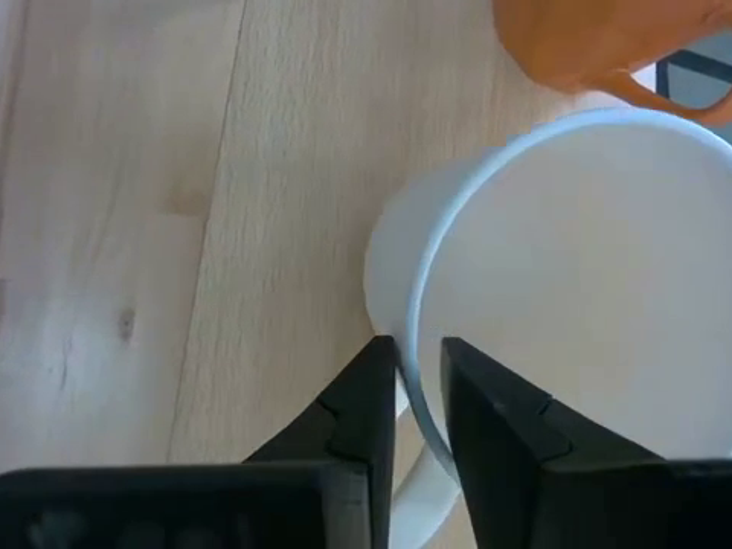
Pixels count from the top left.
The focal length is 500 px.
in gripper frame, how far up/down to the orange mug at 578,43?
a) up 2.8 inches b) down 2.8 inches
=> a)
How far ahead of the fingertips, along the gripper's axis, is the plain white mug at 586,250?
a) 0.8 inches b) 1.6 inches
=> b)
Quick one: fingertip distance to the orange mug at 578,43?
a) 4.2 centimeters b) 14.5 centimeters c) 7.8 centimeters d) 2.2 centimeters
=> b)
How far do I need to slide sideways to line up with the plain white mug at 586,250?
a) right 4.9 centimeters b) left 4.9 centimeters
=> a)
